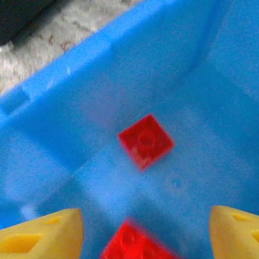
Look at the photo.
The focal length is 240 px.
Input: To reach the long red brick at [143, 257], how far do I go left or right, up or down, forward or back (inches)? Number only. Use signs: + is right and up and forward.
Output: [-0.1, -2.4, 1.1]
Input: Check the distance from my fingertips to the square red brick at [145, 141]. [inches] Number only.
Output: 3.7
